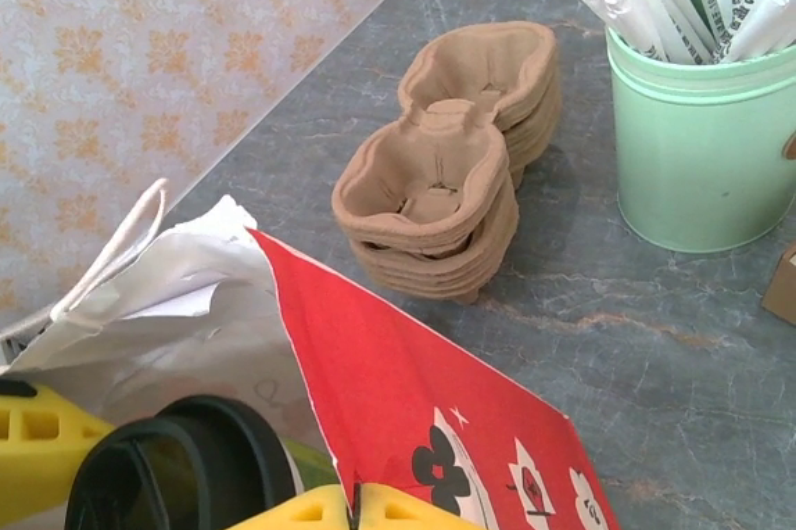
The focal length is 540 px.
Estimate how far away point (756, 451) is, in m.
0.299
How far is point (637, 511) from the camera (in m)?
0.309
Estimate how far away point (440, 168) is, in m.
0.380
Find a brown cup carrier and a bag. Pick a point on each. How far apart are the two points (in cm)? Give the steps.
Brown cup carrier: at (498, 65), depth ≈ 41.7 cm
Bag: at (208, 305), depth ≈ 13.5 cm
Offset across the image ≈ 23.6 cm
Depth offset = 41.7 − 13.5 = 28.2 cm
Distance = √(offset across the image² + depth offset²) = √(23.6² + 28.2²) = 36.8 cm
